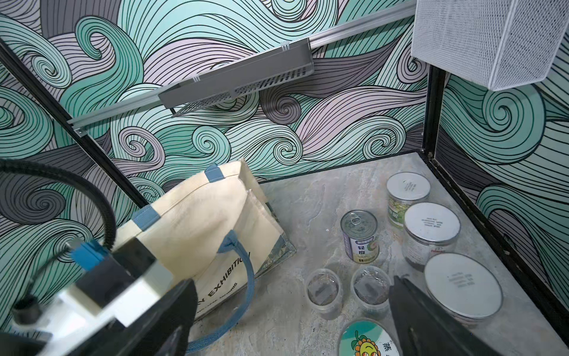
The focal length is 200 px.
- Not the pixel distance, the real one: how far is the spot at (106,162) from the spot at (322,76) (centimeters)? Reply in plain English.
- About 87.3 cm apart.
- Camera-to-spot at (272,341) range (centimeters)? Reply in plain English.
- It's 37.5 cm away.
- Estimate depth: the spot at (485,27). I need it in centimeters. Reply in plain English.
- 28.1 cm from the camera.
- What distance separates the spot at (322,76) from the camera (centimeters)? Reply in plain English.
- Approximately 60.3 cm.
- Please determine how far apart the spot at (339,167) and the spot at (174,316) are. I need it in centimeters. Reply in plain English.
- Roughly 71.7 cm.
